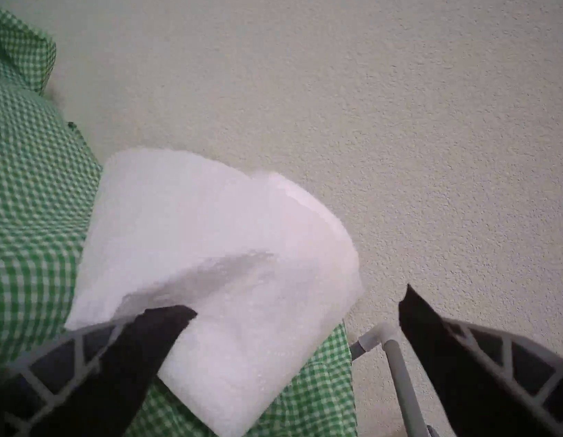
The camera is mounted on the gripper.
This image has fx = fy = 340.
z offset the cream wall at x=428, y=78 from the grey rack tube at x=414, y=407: 0.088 meters
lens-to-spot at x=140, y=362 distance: 0.085 meters
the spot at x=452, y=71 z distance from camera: 0.290 meters
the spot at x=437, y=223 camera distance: 0.320 meters
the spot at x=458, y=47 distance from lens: 0.285 meters
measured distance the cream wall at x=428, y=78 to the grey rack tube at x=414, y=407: 0.274 meters
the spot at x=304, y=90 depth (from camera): 0.309 meters
